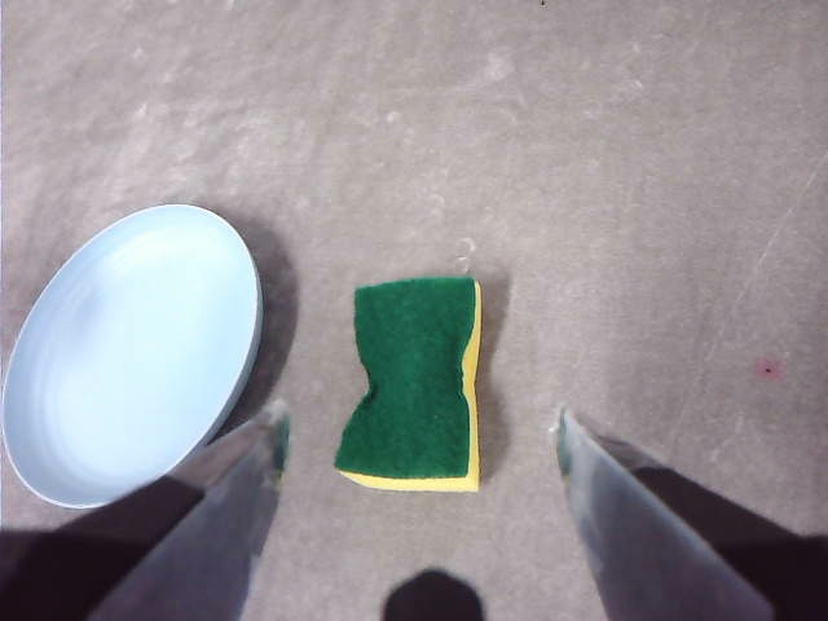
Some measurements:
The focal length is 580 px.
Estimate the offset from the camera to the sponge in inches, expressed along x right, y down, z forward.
(-0.3, 2.3, 10.5)
